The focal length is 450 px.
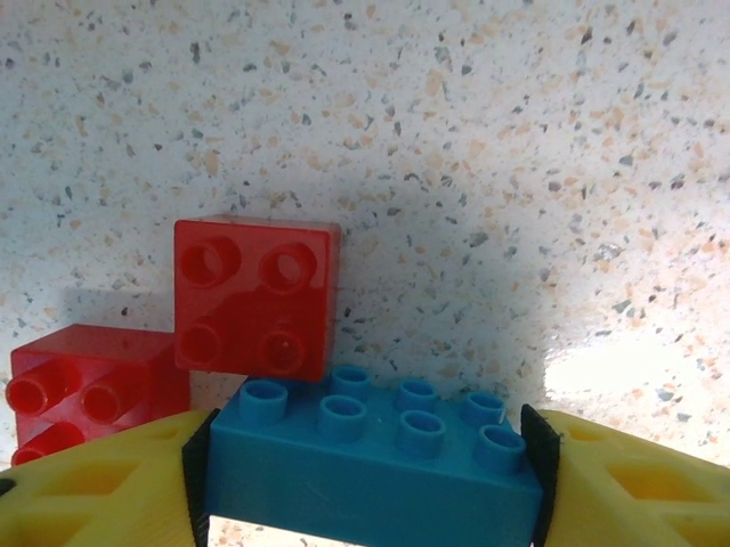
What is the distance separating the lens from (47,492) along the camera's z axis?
2.46 inches

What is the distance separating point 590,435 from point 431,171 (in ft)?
0.20

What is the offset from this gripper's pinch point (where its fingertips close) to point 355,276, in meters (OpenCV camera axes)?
(-0.004, -0.033, 0.014)

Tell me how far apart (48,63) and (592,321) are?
141 mm

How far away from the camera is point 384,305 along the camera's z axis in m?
0.11

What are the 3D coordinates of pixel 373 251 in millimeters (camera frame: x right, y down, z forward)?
(2, -5, 105)

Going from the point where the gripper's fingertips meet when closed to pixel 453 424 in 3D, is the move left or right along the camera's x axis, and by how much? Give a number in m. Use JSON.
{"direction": "right", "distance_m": 0.018}

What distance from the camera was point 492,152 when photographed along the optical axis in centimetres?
10.0

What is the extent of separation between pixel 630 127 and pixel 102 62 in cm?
12.0

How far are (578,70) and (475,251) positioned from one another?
0.04 m

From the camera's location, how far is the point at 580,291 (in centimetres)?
10.4

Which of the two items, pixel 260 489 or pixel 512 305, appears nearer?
pixel 260 489

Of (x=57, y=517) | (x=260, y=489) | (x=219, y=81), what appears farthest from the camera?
(x=219, y=81)

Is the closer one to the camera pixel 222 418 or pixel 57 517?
pixel 57 517

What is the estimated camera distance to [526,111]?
0.10 metres

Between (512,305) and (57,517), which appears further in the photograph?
(512,305)

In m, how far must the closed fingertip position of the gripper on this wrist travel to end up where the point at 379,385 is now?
0.02

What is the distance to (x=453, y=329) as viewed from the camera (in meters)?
0.11

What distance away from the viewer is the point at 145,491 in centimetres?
6.3

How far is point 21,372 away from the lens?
96mm

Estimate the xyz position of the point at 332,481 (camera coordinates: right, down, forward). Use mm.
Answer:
(-6, 37, 79)

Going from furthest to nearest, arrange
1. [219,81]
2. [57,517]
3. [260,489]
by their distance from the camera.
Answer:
[219,81] > [260,489] > [57,517]

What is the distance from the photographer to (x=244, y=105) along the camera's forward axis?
101 millimetres

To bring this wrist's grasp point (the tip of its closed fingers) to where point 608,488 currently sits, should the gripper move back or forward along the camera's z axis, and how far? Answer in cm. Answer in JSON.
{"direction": "back", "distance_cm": 3.1}

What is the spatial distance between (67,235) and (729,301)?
160 mm

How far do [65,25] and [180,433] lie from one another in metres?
0.10

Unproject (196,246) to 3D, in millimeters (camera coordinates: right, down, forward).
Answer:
(-33, -5, 88)
